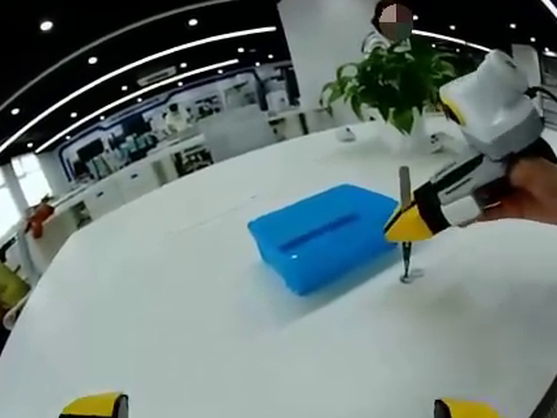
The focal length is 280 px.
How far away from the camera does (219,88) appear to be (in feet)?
16.170

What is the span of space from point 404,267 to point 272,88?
5.477 meters

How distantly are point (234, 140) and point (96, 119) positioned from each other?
14.540 ft

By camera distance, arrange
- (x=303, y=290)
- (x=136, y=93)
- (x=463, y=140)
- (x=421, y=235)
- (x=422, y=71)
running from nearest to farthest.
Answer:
(x=421, y=235) < (x=303, y=290) < (x=422, y=71) < (x=463, y=140) < (x=136, y=93)

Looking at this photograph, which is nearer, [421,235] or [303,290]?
[421,235]

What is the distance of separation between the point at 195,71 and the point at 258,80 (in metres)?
1.226

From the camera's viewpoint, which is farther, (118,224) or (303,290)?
(118,224)

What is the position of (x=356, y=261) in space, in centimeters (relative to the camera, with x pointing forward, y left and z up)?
(30.4, -9.0, -5.9)

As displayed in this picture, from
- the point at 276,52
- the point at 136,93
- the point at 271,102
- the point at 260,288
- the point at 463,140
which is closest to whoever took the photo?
the point at 260,288

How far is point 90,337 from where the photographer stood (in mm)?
298

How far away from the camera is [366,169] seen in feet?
2.033

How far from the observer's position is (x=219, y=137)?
169.8 cm

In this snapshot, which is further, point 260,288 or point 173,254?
point 173,254

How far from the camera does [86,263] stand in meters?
0.559

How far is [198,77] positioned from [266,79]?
1306mm

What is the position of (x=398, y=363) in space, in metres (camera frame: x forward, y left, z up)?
(0.180, -0.097, -0.120)

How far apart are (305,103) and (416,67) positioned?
10.206 ft

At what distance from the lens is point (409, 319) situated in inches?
8.61

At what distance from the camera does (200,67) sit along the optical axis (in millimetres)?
4721

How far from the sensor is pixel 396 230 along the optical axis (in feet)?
0.775

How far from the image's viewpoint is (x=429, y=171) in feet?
1.774

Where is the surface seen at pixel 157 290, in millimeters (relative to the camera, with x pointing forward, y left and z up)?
(367, 180, -114)

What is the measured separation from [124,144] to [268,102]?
3002 millimetres
